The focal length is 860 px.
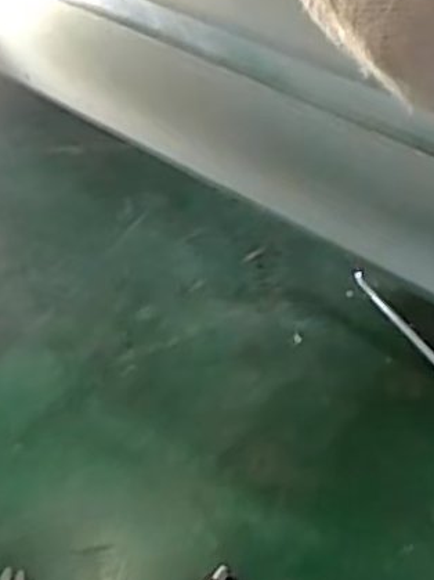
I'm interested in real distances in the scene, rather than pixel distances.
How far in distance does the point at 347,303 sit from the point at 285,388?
139 millimetres

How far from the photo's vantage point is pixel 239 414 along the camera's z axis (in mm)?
816

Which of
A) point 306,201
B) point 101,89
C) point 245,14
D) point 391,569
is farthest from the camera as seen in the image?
point 391,569

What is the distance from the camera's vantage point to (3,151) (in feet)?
3.748

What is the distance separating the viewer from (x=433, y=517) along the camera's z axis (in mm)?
723

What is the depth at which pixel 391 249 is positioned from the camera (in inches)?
19.38

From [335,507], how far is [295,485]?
0.043 m

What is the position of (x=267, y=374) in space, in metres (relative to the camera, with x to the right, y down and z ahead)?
(0.050, 0.083, 0.845)

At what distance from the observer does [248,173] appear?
0.532m

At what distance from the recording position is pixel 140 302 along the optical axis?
0.938 metres

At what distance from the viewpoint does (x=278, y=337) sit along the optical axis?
88.8 centimetres

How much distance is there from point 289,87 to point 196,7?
6.0cm

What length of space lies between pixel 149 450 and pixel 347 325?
0.246 metres

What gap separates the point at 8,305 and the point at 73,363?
0.115 metres

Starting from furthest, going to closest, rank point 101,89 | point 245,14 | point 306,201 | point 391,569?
point 391,569 → point 101,89 → point 306,201 → point 245,14

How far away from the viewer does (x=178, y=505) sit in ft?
2.469

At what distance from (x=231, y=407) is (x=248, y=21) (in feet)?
1.501

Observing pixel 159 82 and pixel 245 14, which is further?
pixel 159 82

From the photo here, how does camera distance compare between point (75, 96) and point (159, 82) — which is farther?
point (75, 96)

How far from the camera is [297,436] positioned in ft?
2.603

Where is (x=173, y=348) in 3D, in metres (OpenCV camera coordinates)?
(-0.044, 0.060, 0.884)

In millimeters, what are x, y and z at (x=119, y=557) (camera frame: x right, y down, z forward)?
(-84, 227, 718)
